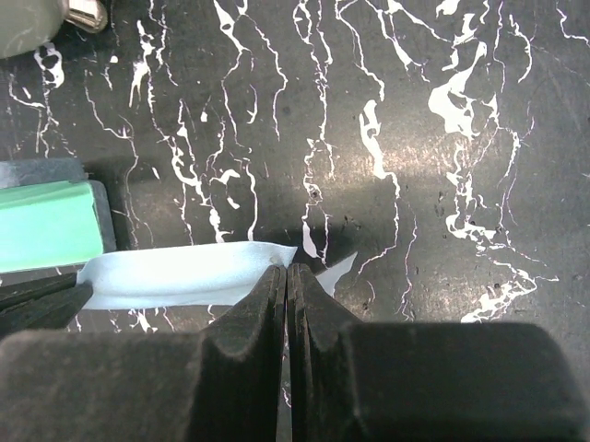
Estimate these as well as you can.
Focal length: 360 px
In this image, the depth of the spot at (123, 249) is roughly 302 mm.
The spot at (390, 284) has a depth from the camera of 253 mm.
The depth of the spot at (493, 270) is 236 mm.
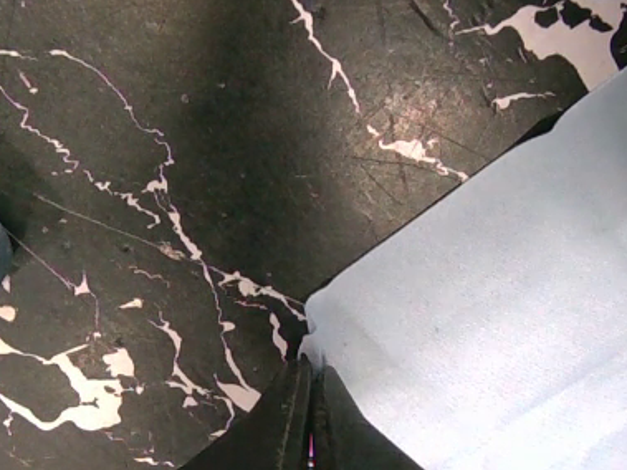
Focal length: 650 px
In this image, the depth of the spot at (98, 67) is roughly 118 mm.
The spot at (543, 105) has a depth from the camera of 128 mm.
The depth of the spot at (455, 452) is 161 mm.
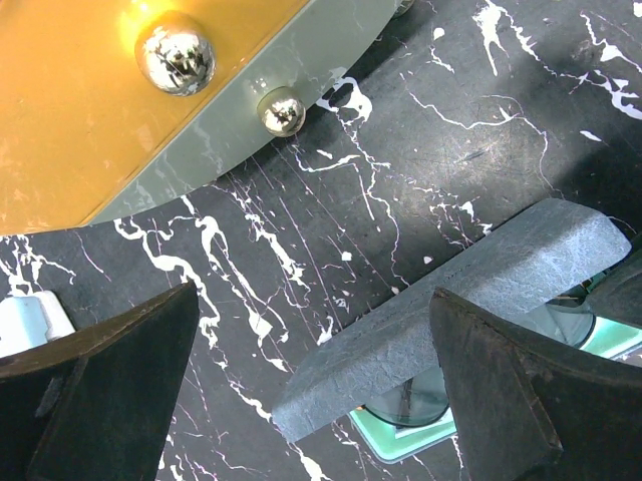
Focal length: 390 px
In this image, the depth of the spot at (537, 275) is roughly 136 mm.
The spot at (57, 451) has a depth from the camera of 71 mm.
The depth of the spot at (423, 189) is 227 mm.
